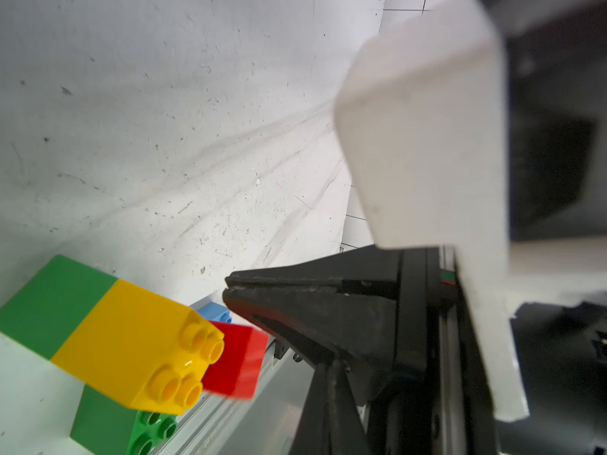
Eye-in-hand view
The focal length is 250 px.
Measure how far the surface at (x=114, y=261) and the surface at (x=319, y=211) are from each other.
About 37.5 cm, straight-line.
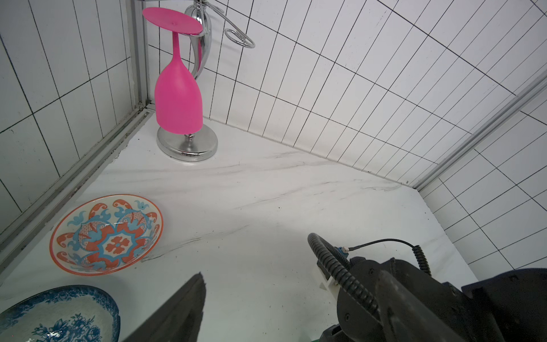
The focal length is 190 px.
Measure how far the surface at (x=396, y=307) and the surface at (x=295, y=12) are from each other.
About 59.0 cm, straight-line.
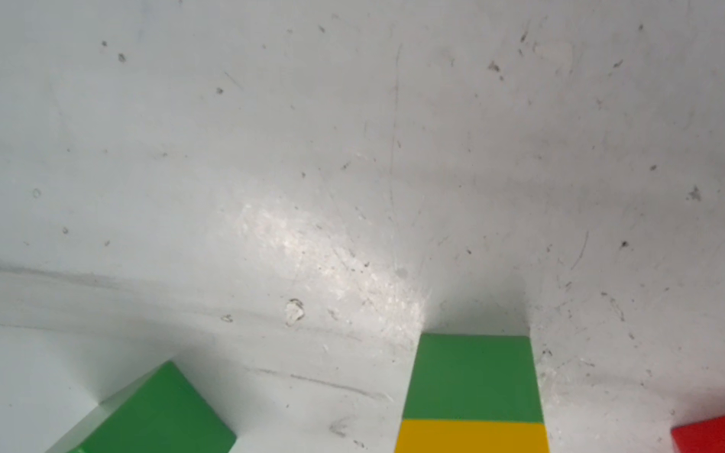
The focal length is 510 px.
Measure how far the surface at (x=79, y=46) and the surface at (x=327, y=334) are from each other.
About 8.7 cm, straight-line.
